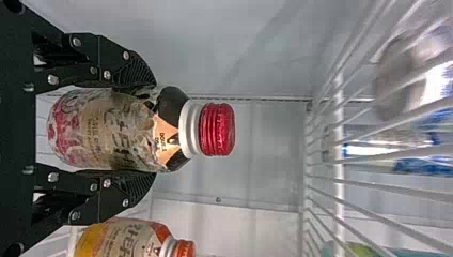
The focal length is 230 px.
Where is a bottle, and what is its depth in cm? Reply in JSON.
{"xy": [137, 129], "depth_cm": 13.6}
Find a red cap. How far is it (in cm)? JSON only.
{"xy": [217, 129], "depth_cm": 13.4}
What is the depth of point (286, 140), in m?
0.42
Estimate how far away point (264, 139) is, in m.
0.43
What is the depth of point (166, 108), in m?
0.14
